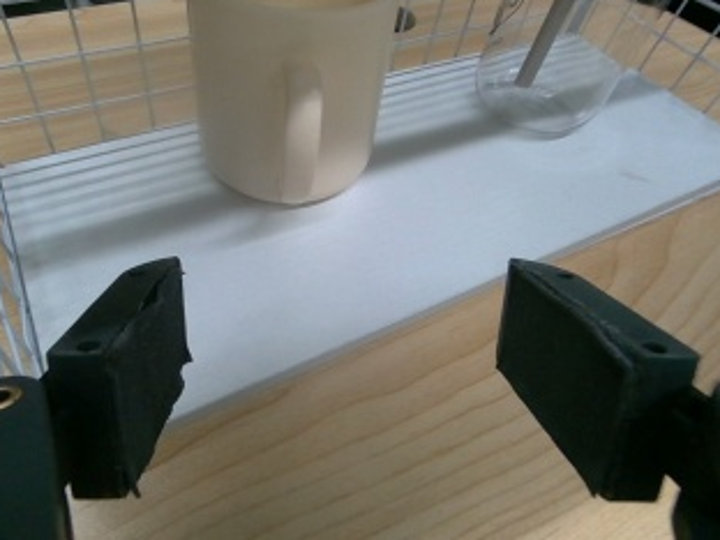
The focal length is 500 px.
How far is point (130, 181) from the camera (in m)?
0.237
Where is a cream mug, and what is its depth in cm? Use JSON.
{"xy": [291, 42], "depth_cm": 16.8}
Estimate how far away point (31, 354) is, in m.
0.183
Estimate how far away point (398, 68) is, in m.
0.344
